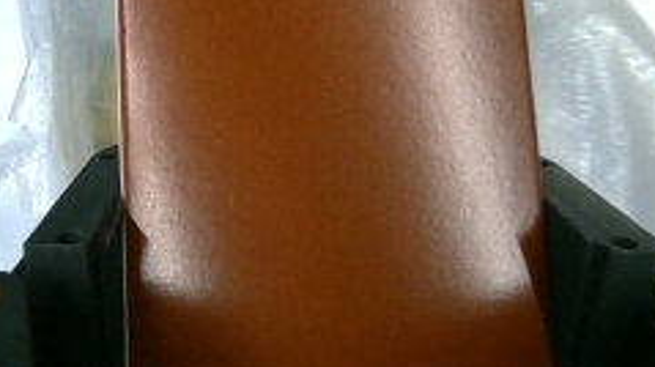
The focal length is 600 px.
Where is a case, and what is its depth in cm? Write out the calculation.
Position in the image: (322, 83)
Endpoints: (123, 171), (539, 158)
Size in pixels = sqrt((539 - 123)^2 + (171 - 158)^2) = 416 px
True size ≈ 5.8 cm
Depth = focal length * true size / size in pixels = 600 * 5.8 / 416 = 8.4 cm
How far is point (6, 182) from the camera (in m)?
0.223
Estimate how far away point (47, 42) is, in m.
0.236
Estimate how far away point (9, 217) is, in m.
0.219
